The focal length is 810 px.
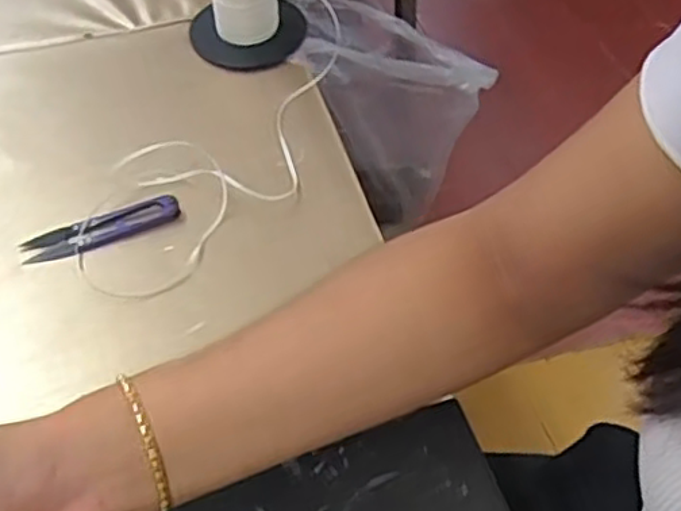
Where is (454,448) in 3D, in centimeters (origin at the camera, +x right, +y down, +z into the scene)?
(5.6, 9.5, 41.7)

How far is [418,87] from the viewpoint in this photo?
68.3 centimetres

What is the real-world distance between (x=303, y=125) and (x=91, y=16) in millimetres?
226

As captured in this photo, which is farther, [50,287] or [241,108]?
[241,108]

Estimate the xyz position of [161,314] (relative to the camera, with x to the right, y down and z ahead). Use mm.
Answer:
(-108, 34, 483)

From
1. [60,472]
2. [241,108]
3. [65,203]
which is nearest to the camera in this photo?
[60,472]

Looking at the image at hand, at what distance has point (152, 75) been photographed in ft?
2.036

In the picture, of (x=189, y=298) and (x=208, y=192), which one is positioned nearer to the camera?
(x=189, y=298)

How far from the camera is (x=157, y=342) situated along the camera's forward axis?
0.471 meters

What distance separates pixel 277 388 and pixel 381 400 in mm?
50

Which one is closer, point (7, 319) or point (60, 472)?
point (60, 472)

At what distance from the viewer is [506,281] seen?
0.374m

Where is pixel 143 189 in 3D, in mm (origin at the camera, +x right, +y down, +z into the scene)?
(-134, -45, 541)

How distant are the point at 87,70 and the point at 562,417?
474 mm

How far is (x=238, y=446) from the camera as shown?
352mm

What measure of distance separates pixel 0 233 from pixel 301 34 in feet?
0.939

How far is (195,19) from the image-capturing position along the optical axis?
2.166ft

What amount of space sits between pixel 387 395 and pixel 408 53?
49.4 centimetres

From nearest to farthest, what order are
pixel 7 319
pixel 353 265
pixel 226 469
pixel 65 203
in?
pixel 226 469 < pixel 353 265 < pixel 7 319 < pixel 65 203

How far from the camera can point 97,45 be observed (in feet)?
2.130

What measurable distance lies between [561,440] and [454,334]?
351mm

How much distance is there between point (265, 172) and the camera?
554mm

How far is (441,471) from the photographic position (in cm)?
40.9
